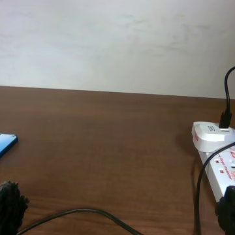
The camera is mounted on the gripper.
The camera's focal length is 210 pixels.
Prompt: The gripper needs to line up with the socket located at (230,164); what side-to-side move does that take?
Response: Right 167mm.

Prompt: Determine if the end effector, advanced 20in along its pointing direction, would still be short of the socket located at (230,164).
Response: No.

